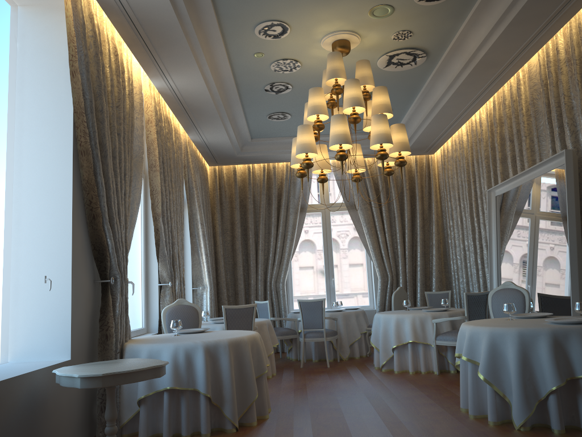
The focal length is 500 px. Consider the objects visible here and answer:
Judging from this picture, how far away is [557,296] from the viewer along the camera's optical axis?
5726 millimetres

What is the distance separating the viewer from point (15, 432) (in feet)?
11.2

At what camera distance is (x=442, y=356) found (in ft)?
23.7

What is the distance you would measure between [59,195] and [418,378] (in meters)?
5.01

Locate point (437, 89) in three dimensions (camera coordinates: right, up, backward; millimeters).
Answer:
(2289, 2006, -7853)

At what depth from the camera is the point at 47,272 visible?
14.5ft

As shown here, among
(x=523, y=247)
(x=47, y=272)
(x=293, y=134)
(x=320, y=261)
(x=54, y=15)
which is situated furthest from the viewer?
(x=320, y=261)

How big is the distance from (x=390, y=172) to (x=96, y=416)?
420 cm

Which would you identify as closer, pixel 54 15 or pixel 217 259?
pixel 54 15

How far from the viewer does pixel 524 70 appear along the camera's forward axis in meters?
7.09

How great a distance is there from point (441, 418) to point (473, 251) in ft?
16.6

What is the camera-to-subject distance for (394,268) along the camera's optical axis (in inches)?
420

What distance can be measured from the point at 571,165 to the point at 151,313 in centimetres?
565

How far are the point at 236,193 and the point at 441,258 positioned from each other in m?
4.70

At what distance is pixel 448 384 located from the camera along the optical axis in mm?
6236

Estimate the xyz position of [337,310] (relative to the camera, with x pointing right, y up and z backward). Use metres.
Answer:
(0.84, -1.66, -9.12)

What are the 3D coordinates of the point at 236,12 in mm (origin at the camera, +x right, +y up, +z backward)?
(-600, 2273, -5576)

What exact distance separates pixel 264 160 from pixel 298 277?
297 inches

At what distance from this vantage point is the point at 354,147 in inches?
261

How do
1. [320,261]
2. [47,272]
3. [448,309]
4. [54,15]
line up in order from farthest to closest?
[320,261] → [448,309] → [54,15] → [47,272]

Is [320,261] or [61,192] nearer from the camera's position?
[61,192]

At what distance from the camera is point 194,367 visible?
4.62m

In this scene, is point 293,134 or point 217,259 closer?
point 293,134
